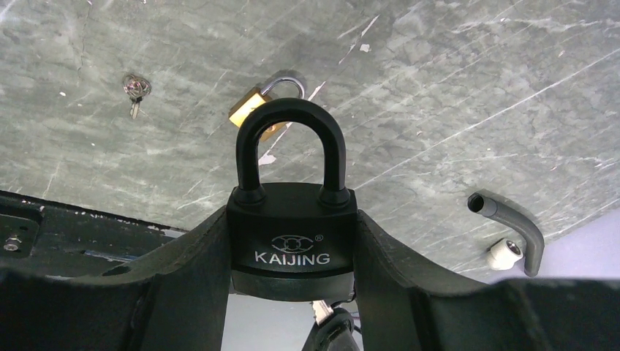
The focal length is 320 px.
[INFO] the white fitting width, estimated: 6 centimeters
[INFO] the black padlock width, estimated: 5 centimeters
[INFO] est. length of the black padlock: 8 centimeters
[INFO] the black padlock camera distance: 12 centimeters
[INFO] depth of the grey hose near <483, 205>: 39 centimeters
[INFO] range to the white fitting: 51 centimeters
